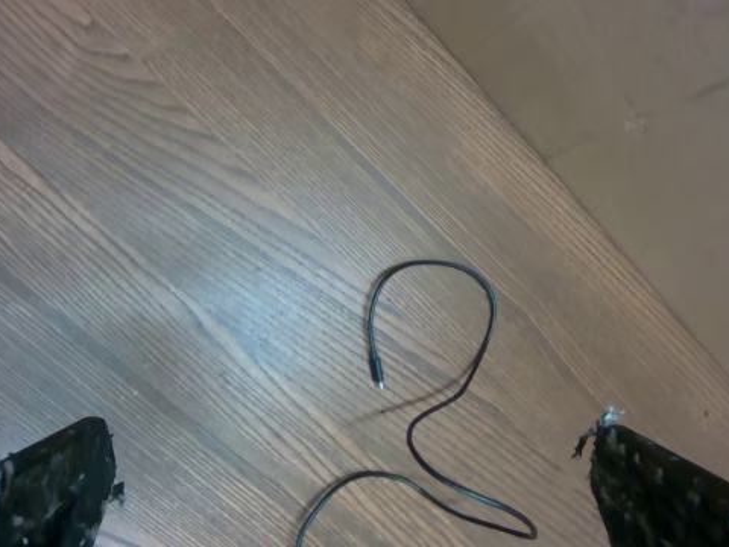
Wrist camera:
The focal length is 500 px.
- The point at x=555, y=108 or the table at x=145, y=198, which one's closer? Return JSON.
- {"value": "table at x=145, y=198"}
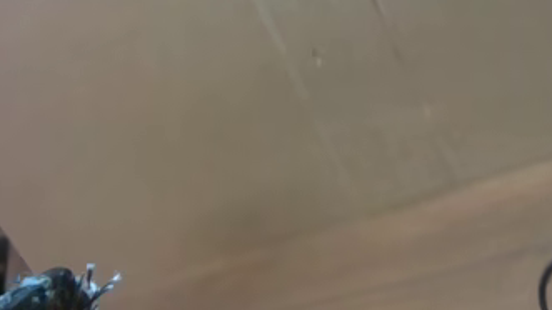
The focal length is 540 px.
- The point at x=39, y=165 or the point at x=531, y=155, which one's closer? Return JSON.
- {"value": "point at x=531, y=155"}
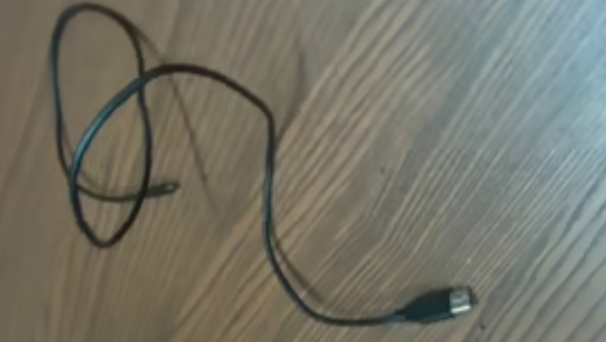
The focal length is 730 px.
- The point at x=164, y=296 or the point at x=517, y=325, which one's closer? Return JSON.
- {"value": "point at x=517, y=325"}
